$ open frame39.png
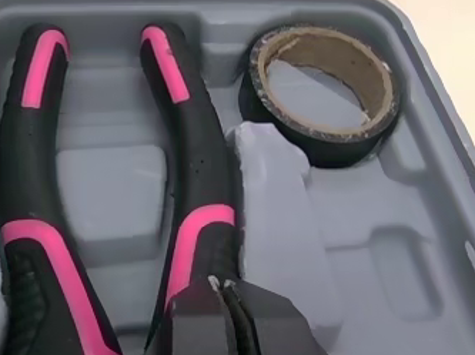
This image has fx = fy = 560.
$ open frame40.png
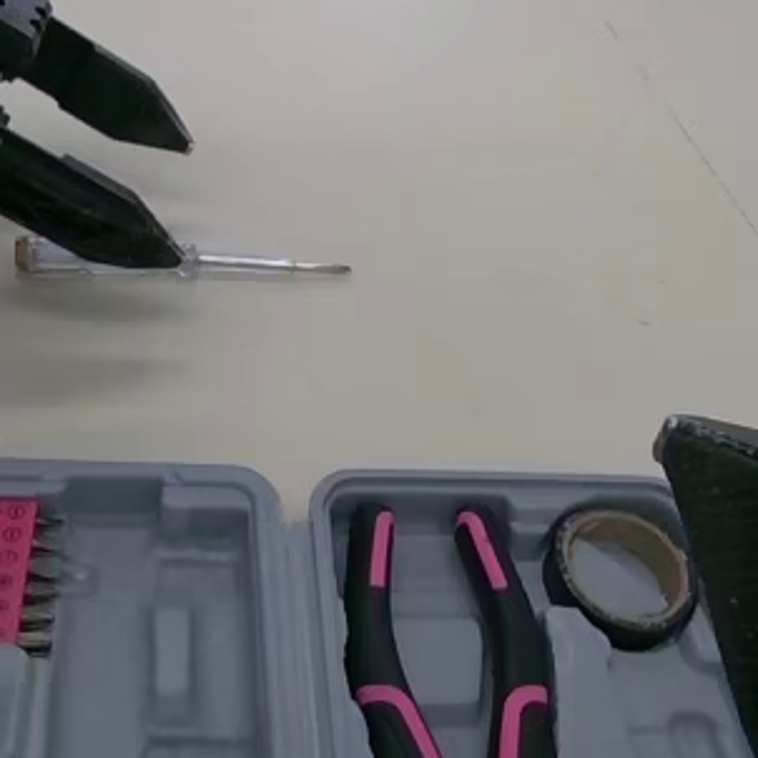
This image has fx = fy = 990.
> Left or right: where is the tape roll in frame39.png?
Right
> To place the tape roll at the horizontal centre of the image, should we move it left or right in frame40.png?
Left
